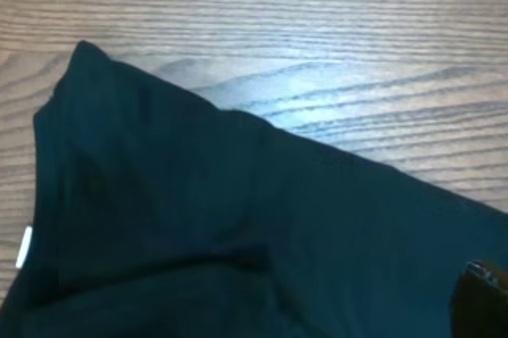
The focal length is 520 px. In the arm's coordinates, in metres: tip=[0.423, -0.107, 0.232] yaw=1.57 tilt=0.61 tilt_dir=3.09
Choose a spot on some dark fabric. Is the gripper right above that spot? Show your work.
Dark fabric: pixel (184, 189)
Spot straight below the gripper: (196, 209)
Gap right in the picture ≈ -0.007 m
Gap up in the picture ≈ 0.012 m
Picture right, in the arm's axes = (cos(yaw), sin(yaw)) = (cos(1.57), sin(1.57)) = (0.001, 1.000)
Picture up, in the arm's axes = (-sin(yaw), cos(yaw)) = (-1.000, 0.001)
Move = gap right · picture right + gap up · picture up = -0.007 · (0.001, 1.000) + 0.012 · (-1.000, 0.001) = (-0.012, -0.007) m
Target = tip + move = (0.423, -0.107) + (-0.012, -0.007) = (0.411, -0.114) m
Distance to move = √((-0.012)² + (-0.007)²) = 0.014 m
Lined up (within 0.02 m)? 0.014 < 0.02, so yes
